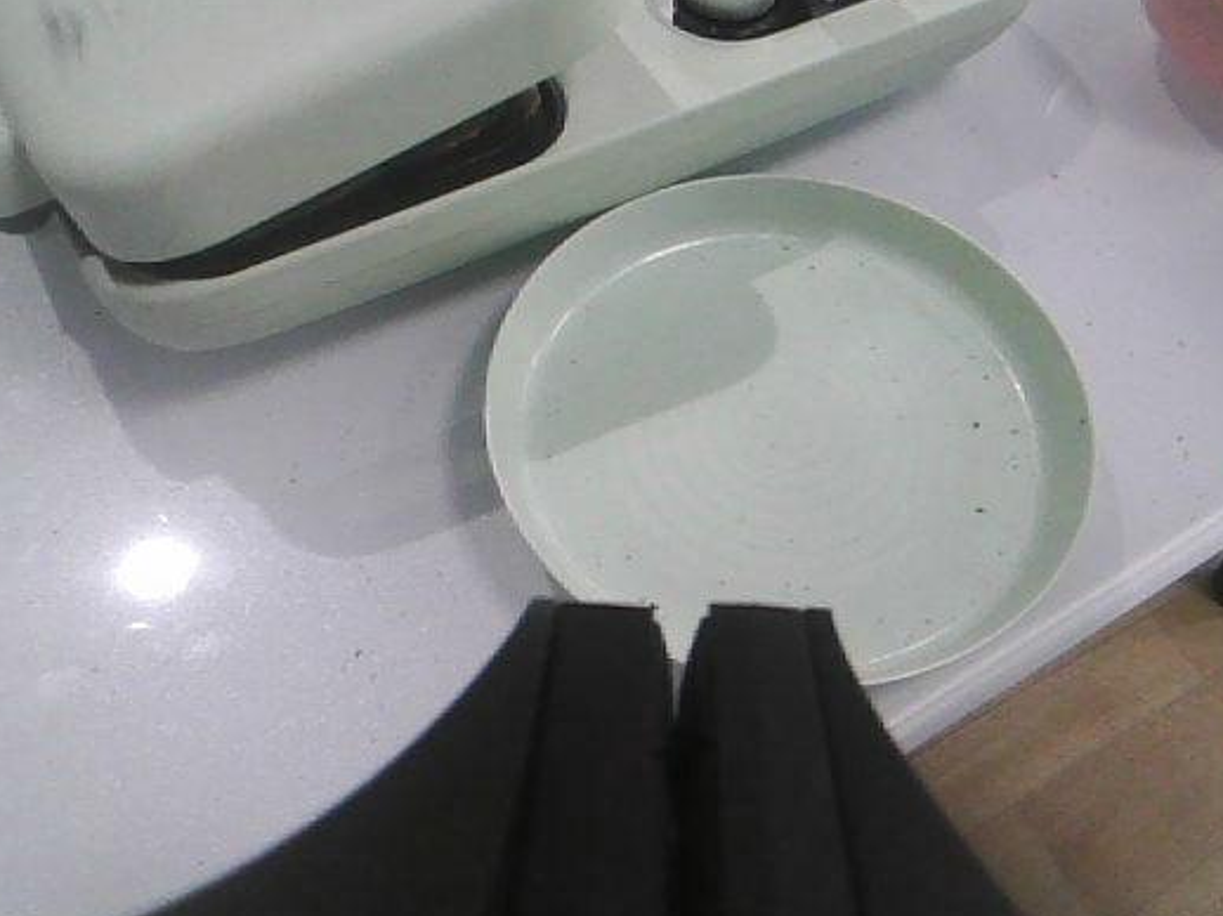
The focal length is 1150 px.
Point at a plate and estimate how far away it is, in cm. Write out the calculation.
Pixel: (782, 393)
Endpoints: (486, 387), (1091, 462)
Span in the image = √((1091 − 486)² + (462 − 387)²) = 610 px
Physical span ≈ 18.4 cm
Distance = focal length × physical span / span in the image = 1150 × 18.4 / 610 = 34.7 cm
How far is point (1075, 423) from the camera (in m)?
0.358
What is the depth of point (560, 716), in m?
0.095
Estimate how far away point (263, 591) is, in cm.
32.9
